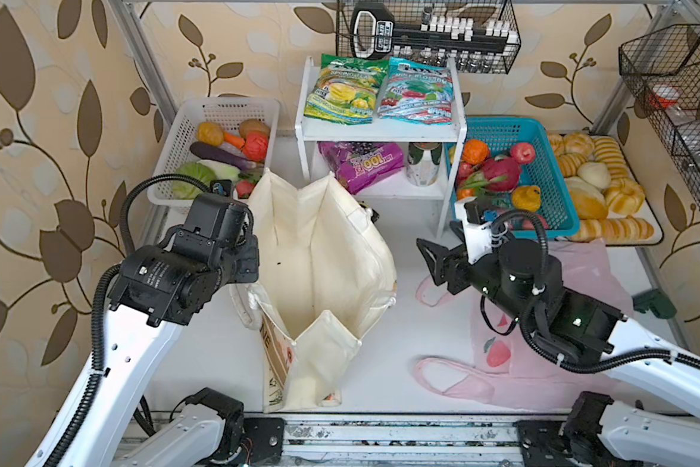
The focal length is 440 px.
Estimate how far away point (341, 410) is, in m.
0.791
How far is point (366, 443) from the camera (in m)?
0.764
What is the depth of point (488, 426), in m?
0.778
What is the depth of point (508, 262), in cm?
54.0
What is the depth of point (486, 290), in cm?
61.5
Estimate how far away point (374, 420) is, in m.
0.780
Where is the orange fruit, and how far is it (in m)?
(475, 151), 1.048 m
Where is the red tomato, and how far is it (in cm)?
(256, 146), 109.1 cm
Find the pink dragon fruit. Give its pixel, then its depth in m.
(502, 174), 1.028 m
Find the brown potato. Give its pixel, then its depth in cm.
(209, 133), 114.0 cm
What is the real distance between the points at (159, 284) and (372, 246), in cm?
37.7
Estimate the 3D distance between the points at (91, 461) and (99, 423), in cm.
3.1
